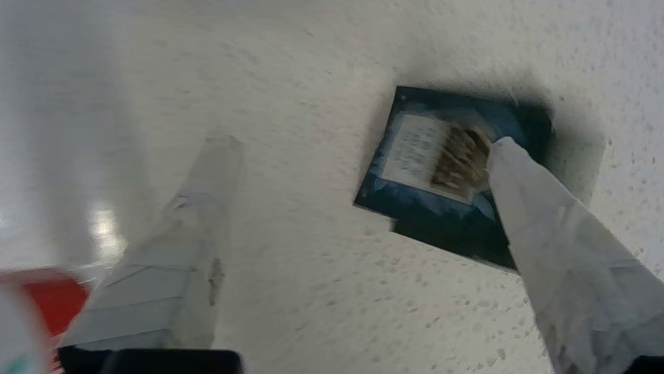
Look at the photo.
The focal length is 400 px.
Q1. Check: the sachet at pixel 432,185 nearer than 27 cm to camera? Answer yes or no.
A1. Yes

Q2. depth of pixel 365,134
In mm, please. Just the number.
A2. 222

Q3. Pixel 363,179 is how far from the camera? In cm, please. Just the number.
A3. 21.6

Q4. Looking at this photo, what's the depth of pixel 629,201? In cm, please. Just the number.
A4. 19.9

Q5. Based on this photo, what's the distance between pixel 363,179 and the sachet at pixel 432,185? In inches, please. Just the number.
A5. 1.4

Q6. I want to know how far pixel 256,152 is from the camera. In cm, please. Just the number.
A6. 22.9

